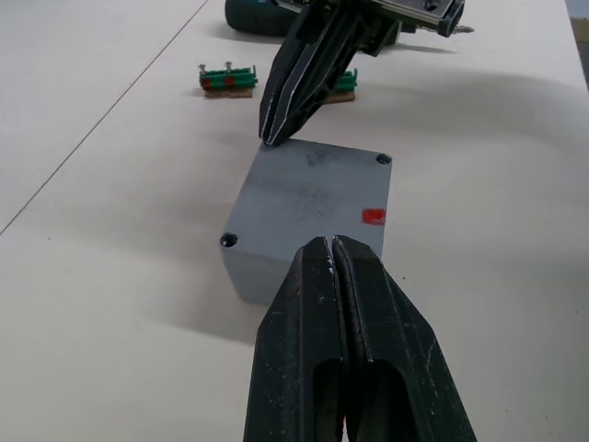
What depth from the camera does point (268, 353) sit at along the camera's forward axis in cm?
6.0

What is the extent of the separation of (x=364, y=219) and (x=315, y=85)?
0.069 metres

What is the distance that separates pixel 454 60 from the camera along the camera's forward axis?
1.160 ft

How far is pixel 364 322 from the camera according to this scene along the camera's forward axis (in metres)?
0.062

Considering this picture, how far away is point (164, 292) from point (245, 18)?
0.281 meters

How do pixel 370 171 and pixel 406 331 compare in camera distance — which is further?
pixel 370 171

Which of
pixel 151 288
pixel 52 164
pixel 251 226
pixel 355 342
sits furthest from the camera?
pixel 52 164

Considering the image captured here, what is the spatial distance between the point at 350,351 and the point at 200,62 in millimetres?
348

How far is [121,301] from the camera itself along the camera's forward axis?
0.207m

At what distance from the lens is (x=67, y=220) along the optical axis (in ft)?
0.795

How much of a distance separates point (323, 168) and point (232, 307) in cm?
9.2

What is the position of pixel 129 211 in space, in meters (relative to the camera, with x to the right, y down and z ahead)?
(-0.113, -0.005, 0.245)

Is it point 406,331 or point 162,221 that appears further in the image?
point 162,221

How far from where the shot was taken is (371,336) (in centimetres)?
6.0

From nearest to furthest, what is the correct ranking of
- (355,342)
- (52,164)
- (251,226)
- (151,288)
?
(355,342) → (251,226) → (151,288) → (52,164)

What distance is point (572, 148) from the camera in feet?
0.933

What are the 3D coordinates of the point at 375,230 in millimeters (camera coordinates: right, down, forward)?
(37, 5, 167)

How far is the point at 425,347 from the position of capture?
0.061 m

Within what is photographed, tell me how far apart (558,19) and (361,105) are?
296 mm

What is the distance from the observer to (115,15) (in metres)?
0.408

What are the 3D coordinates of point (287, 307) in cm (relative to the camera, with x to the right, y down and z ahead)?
(-0.1, 1.7, 6.8)

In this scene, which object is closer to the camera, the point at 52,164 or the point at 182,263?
the point at 182,263

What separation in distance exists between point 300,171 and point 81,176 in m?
0.179
